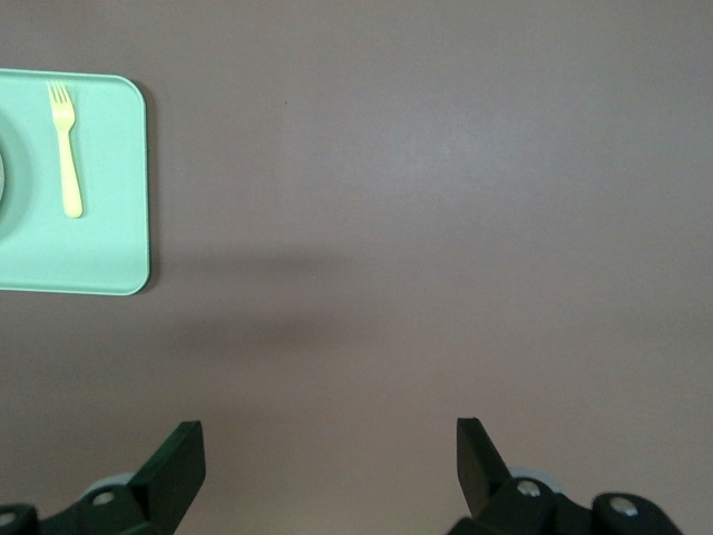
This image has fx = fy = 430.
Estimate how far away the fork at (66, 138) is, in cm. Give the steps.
True size ≈ 16.2 cm
Edges: (59, 82), (76, 218)
Size in pixels = √((76 - 59)² + (218 - 82)²) = 137 px
Depth = focal length · true size / size in pixels = 430 · 16.2 / 137 = 50.8 cm
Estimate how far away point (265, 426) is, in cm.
58.5
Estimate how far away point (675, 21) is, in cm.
49.9
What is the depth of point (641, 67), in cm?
50.8
